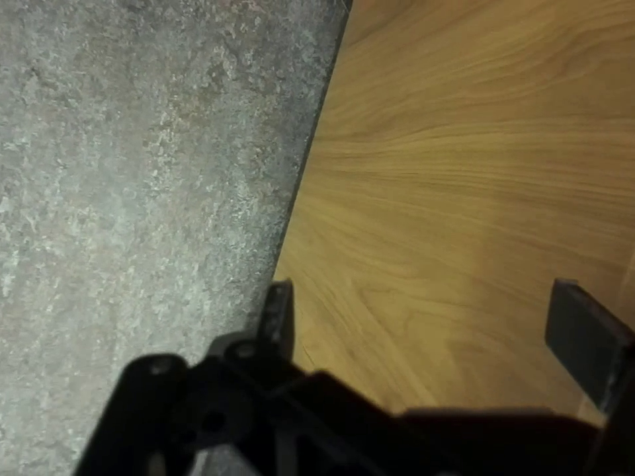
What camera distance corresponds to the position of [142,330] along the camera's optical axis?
31.09 inches

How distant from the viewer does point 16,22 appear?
2.244 feet

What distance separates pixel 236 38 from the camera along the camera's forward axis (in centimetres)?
75.8

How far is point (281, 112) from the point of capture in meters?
0.795

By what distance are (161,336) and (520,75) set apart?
0.686 metres

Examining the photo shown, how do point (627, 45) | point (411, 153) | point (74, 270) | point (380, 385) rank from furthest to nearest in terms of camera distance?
point (74, 270) → point (411, 153) → point (380, 385) → point (627, 45)

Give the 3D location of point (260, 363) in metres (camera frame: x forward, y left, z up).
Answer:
(0.111, 0.013, -0.029)

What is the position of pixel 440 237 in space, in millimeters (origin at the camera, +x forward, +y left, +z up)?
(318, -81, 0)

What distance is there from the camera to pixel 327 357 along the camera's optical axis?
44.0 centimetres

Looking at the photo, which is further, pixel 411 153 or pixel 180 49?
pixel 180 49

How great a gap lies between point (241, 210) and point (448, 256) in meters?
0.542

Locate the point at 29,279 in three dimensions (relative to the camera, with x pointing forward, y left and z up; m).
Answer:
(0.736, 0.432, -0.062)

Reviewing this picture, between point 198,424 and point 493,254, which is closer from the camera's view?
point 198,424

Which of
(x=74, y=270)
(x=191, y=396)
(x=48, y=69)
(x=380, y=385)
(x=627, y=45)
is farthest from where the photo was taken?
(x=74, y=270)

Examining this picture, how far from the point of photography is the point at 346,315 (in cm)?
42.4

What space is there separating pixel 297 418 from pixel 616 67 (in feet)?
0.740

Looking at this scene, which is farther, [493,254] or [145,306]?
[145,306]

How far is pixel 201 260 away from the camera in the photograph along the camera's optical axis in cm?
79.7

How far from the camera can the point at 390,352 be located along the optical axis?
0.336 meters

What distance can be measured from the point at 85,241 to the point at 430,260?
605mm

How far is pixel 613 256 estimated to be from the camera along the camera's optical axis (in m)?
0.197

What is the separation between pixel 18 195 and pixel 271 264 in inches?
15.32
